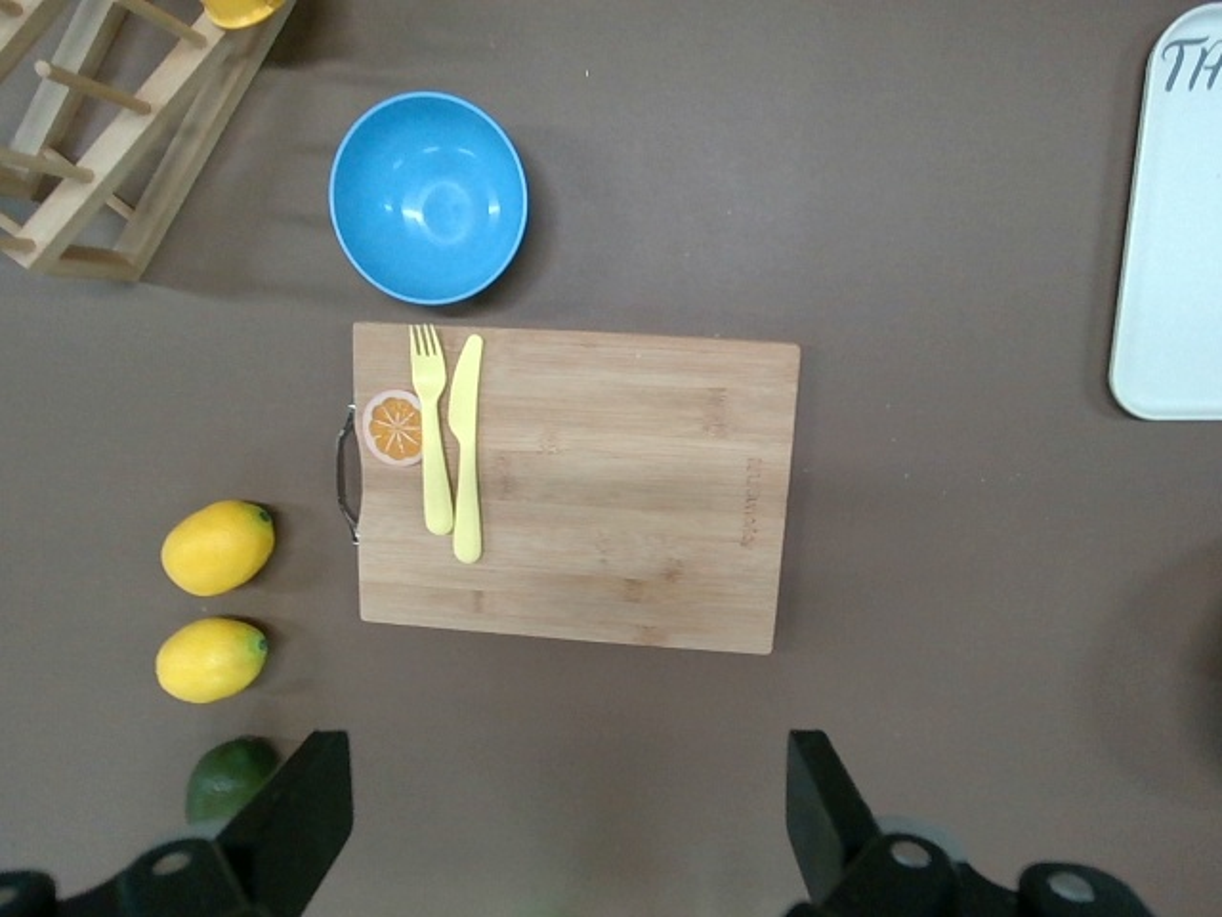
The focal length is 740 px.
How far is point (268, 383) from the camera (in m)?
0.577
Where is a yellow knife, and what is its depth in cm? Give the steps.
Position in the image: (464, 386)
Edge pixels: (463, 560), (465, 342)
Size in the image = √((465 − 463)² + (560 − 342)²) = 218 px
Physical size ≈ 16.6 cm
Depth = focal length × physical size / size in the image = 740 × 16.6 / 218 = 56.3 cm
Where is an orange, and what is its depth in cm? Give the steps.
Position in the image: (392, 411)
Edge pixels: (392, 390), (392, 465)
Size in the image = 465 − 390 = 75 px
Physical size ≈ 5.7 cm
Depth = focal length × physical size / size in the image = 740 × 5.7 / 75 = 56.2 cm
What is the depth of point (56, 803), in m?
0.671
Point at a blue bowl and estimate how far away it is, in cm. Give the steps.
Position in the image: (426, 172)
Edge pixels: (428, 92), (428, 304)
Size in the image = 304 − 92 = 212 px
Physical size ≈ 13.4 cm
Depth = focal length × physical size / size in the image = 740 × 13.4 / 212 = 46.8 cm
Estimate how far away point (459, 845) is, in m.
0.645
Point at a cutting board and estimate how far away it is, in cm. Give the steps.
Position in the image: (634, 449)
Edge pixels: (360, 468), (785, 499)
Size in the image = √((785 − 360)² + (499 − 468)²) = 426 px
Physical size ≈ 32.3 cm
Depth = focal length × physical size / size in the image = 740 × 32.3 / 426 = 56.1 cm
